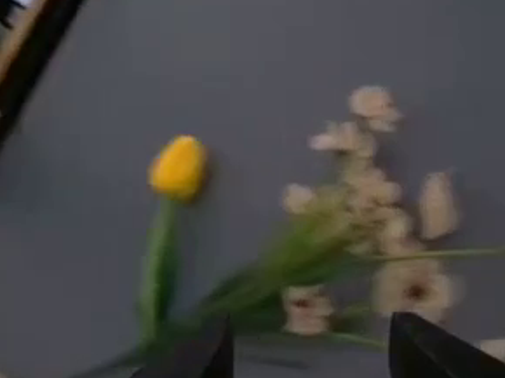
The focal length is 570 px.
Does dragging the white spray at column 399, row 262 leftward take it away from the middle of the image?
No.
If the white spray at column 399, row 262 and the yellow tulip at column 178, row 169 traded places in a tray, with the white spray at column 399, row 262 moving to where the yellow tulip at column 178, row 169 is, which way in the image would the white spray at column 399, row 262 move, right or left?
Left.
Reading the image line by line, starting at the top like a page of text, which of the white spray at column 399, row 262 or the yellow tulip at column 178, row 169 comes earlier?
The yellow tulip.
